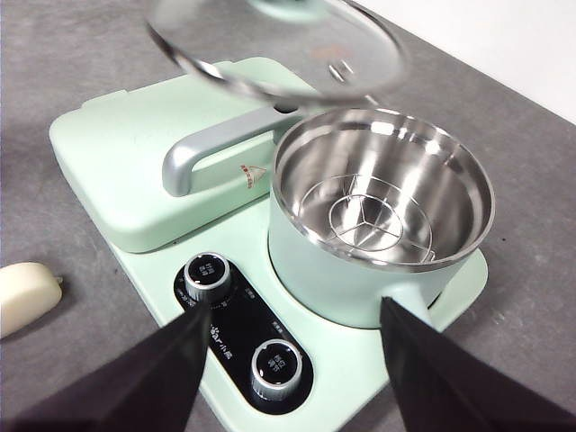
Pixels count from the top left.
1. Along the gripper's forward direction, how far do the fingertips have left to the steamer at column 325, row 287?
around 5.2 in
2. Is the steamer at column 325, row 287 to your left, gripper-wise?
no
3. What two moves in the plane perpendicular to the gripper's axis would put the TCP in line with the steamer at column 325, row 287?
right: 0.8 in and down: 2.9 in
